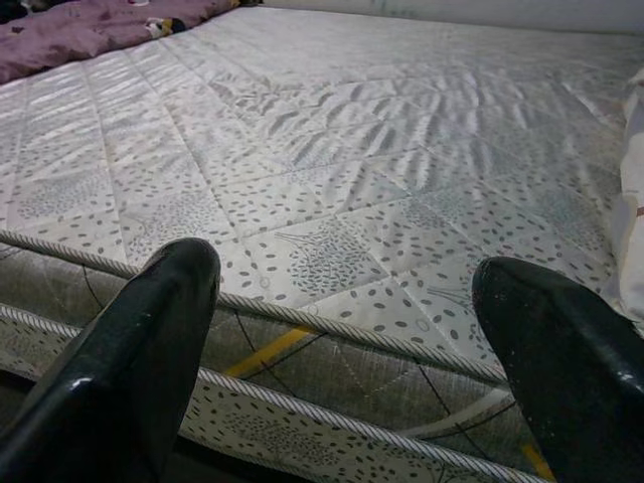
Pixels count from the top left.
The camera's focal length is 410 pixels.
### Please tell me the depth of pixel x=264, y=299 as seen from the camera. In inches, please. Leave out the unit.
12.5

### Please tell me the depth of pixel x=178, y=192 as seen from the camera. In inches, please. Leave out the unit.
17.1

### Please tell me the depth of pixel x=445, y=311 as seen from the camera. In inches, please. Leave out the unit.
12.2

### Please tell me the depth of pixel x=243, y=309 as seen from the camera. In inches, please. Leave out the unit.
12.3

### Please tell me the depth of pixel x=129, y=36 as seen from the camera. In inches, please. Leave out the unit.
37.4

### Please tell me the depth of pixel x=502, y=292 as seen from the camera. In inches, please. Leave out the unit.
3.4

